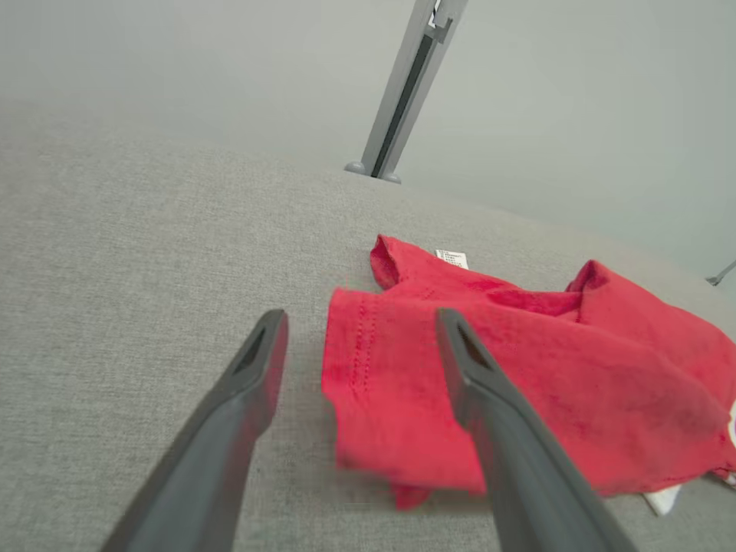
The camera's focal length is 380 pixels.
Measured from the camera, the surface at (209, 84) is 62 centimeters away.
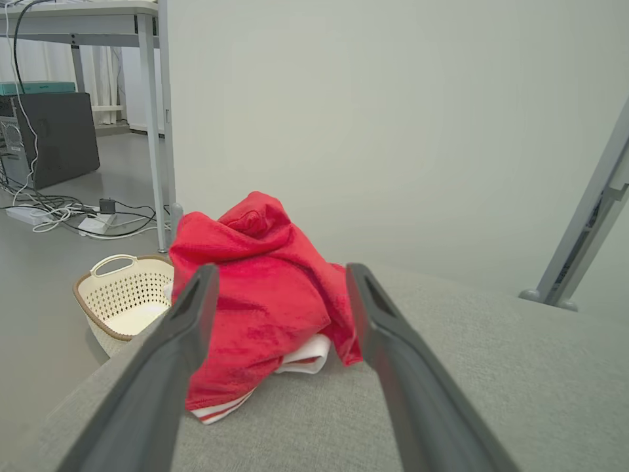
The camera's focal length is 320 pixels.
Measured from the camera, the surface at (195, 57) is 81 centimeters away.
